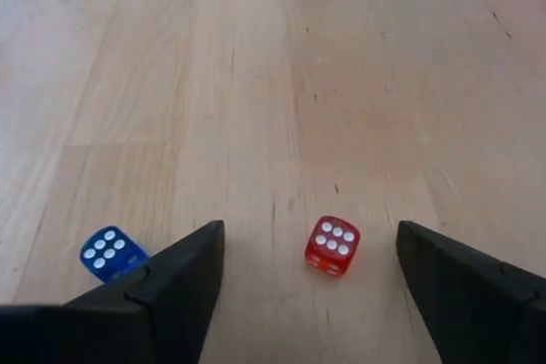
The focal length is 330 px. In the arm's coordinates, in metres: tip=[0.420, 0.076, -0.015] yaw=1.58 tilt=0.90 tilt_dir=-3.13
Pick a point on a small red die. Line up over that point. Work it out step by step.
Small red die: at (331, 244)
Spot straight below the gripper: (316, 235)
Gap right in the image ≈ 0.003 m
Gap up in the image ≈ -0.007 m
Image right, in the arm's axes = (cos(yaw), sin(yaw)) = (cos(1.58), sin(1.58)) = (-0.009, 1.000)
Image up, in the arm's axes = (-sin(yaw), cos(yaw)) = (-1.000, -0.009)
Move = gap right × image right + gap up × image up = 0.003 × (-0.009, 1.000) + (-0.007) × (-1.000, -0.009) = (0.007, 0.003) m
Goal = tip + move = (0.420, 0.076) + (0.007, 0.003) = (0.427, 0.079) m
Distance to move = √(0.007² + 0.003²) = 0.008 m
Lined up already (within 0.02 m)? 0.008 < 0.02, so yes
